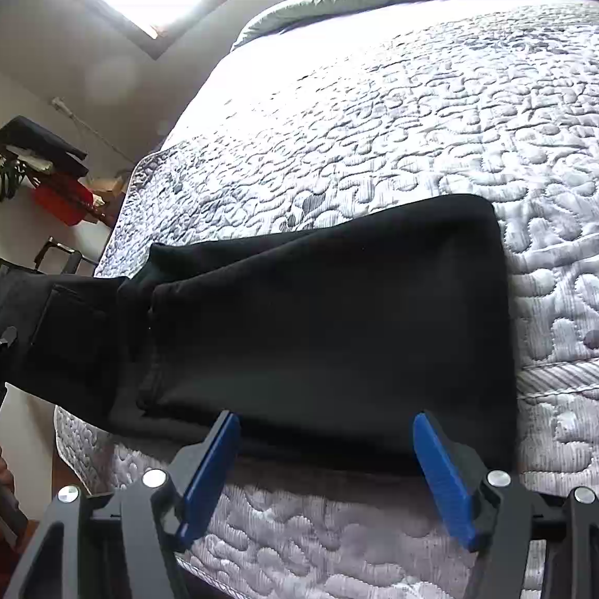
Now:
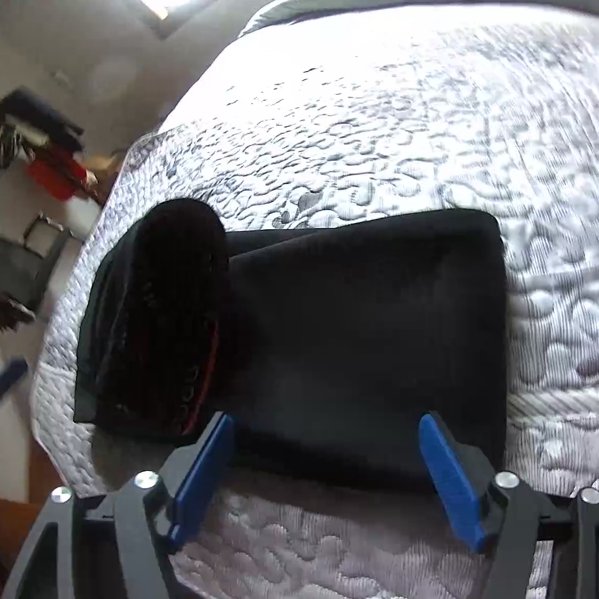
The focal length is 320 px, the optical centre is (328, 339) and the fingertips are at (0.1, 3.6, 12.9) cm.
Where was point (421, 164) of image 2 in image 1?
[417, 158]
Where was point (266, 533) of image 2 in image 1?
[291, 526]
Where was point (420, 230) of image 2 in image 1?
[415, 220]
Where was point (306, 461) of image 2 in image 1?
[328, 449]
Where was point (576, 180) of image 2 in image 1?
[568, 159]
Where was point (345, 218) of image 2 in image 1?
[348, 216]
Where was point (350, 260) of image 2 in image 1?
[347, 255]
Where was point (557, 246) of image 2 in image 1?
[554, 224]
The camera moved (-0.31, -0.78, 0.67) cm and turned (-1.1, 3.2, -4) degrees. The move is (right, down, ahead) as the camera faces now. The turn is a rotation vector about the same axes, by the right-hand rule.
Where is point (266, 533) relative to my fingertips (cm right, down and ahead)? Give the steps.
Match in image 1: (291, 526)
Lens distortion: too large to triangulate
Estimated depth ≈ 16.2 cm
Right of the camera ≈ -3.7 cm
Down from the camera ≈ 11.6 cm
Offset = (right, down, depth) − fingertips = (-3.7, 11.6, 16.2) − (0.1, 3.6, 12.9) = (-3.8, 8.0, 3.3) cm
Between the fingers? no
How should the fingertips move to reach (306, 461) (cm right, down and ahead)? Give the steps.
Match in image 1: (328, 449)
Lens distortion: small
Corrected for the turn = (328, 449) rotated by (1.1, -3.2, 4) degrees = (303, 442)
Disparity in y = 442 − 461 = -19 px
Pixels from centre = 442 − 339 = 103 px
Depth = (focal length × move down − pixels from centre × move ahead) / disparity = (320 × (-0.78) − 103 × 0.67) / (-19) = (-249.6 − 69.01) / (-19) = -318.61 / (-19) = 16.8 cm
Right of the camera ≈ -1.2 cm
Down from the camera ≈ 6.8 cm
Offset = (right, down, depth) − fingertips = (-1.2, 6.8, 16.8) − (0.1, 3.6, 12.9) = (-1.3, 3.2, 3.9) cm
Between the fingers? no
